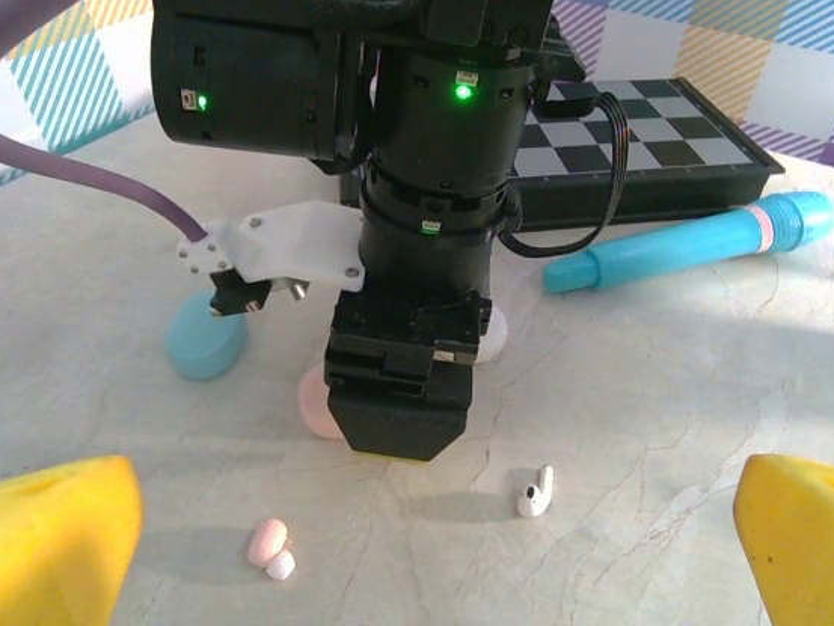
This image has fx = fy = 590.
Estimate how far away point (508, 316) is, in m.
0.40
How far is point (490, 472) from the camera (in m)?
0.32
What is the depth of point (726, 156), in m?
0.49
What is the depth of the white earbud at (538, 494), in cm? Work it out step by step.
Physical size ≈ 2.6 cm
Edges: (521, 516), (552, 477)
Size in pixels = √((552 - 521)² + (516 - 477)²) = 50 px
Distance from the camera = focal length · physical size / size in pixels = 590 · 2.6 / 50 = 30.7 cm
